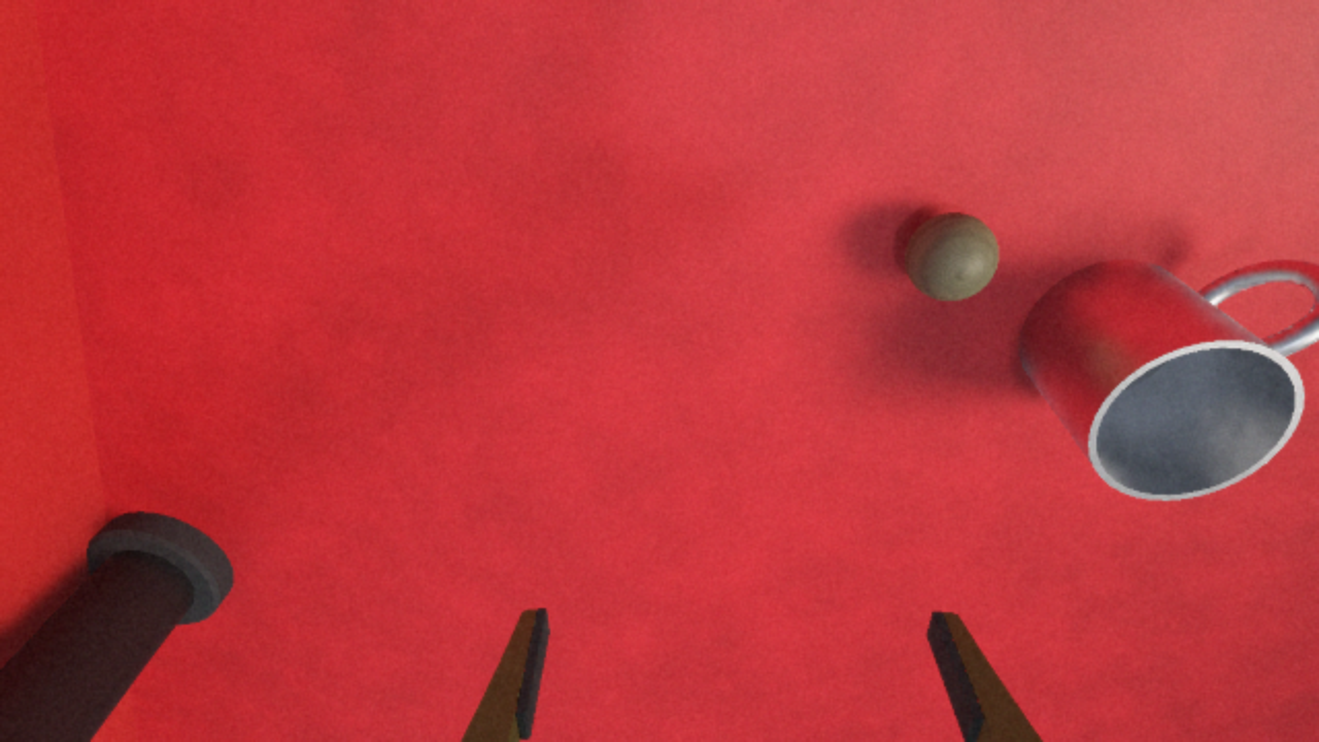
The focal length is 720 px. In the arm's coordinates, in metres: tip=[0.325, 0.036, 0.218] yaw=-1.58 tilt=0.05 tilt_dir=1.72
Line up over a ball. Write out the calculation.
Ball: pixel (951, 256)
Going straight down, the gripper lands at: (722, 179)
Offset right in the image ≈ 0.098 m
Offset up in the image ≈ -0.022 m
Image right, in the arm's axes = (cos(yaw), sin(yaw)) = (cos(-1.58), sin(-1.58)) = (-0.009, -1.000)
Image up, in the arm's axes = (-sin(yaw), cos(yaw)) = (1.000, -0.009)
Move = offset right × image right + offset up × image up = 0.098 × (-0.009, -1.000) + (-0.022) × (1.000, -0.009) = (-0.023, -0.098) m
New position = tip + move = (0.325, 0.036) + (-0.023, -0.098) = (0.302, -0.062) m
Length of the move = √((-0.023)² + (-0.098)²) = 0.101 m
Lined up already (within 0.02 m)? 0.101 ≥ 0.02, so no
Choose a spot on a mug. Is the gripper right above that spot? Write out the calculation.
Mug: pixel (1181, 400)
Going straight down, the gripper lands at: (722, 179)
Offset right in the image ≈ 0.223 m
Offset up in the image ≈ -0.099 m
Image right, in the arm's axes = (cos(yaw), sin(yaw)) = (cos(-1.58), sin(-1.58)) = (-0.009, -1.000)
Image up, in the arm's axes = (-sin(yaw), cos(yaw)) = (1.000, -0.009)
Move = offset right × image right + offset up × image up = 0.223 × (-0.009, -1.000) + (-0.099) × (1.000, -0.009) = (-0.101, -0.222) m
New position = tip + move = (0.325, 0.036) + (-0.101, -0.222) = (0.224, -0.186) m
Length of the move = √((-0.101)² + (-0.222)²) = 0.244 m
Lined up (within 0.02 m)? 0.244 ≥ 0.02, so no
